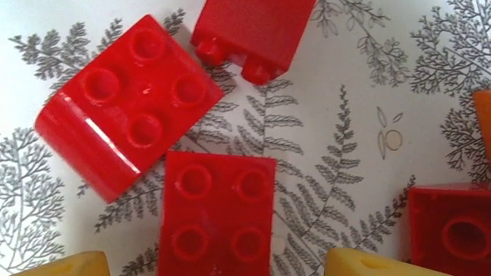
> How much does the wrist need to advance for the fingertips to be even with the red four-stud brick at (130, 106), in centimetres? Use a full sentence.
Only counting the approach direction, the red four-stud brick at (130, 106) is forward of the fingertip plane by 1.8 cm.
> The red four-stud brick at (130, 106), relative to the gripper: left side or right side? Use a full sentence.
For alignment with the red four-stud brick at (130, 106), the direction of travel is left.
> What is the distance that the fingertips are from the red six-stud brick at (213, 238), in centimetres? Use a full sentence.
The distance separating the red six-stud brick at (213, 238) from the fingertips is 0.7 cm.
